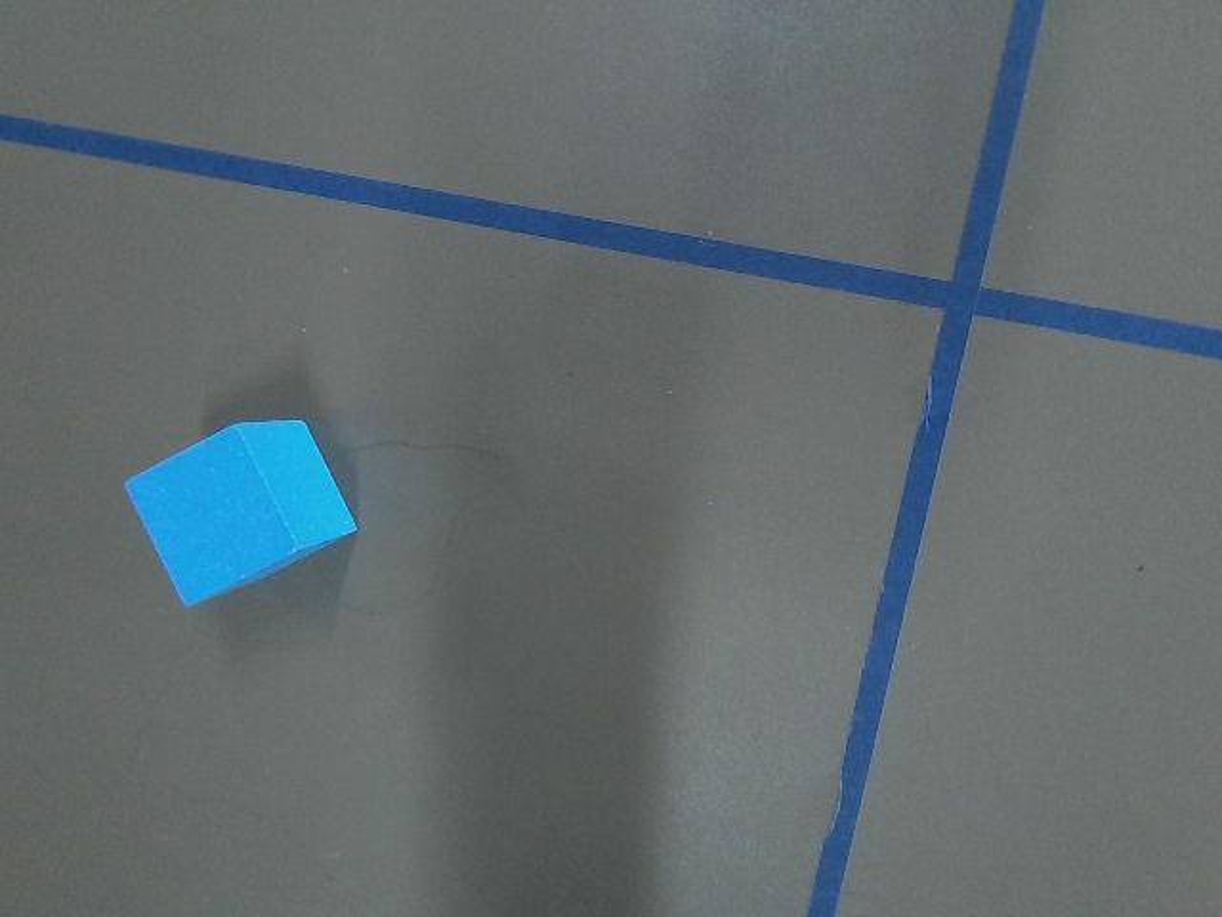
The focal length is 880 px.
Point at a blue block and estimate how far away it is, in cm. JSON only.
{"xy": [249, 501], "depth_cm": 30.3}
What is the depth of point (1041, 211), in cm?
31.9
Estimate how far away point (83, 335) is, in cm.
36.3
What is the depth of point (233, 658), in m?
0.364
